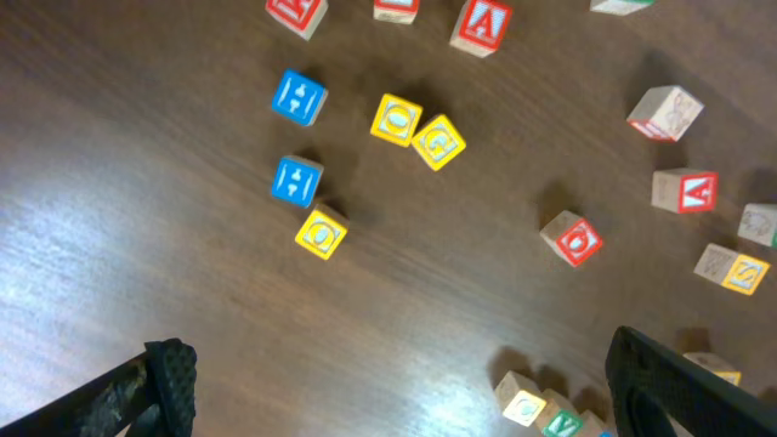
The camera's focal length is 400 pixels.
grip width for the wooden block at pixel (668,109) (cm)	4.0
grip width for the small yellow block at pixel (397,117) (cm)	3.0
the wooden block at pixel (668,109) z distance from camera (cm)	29.4
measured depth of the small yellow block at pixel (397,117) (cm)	28.7
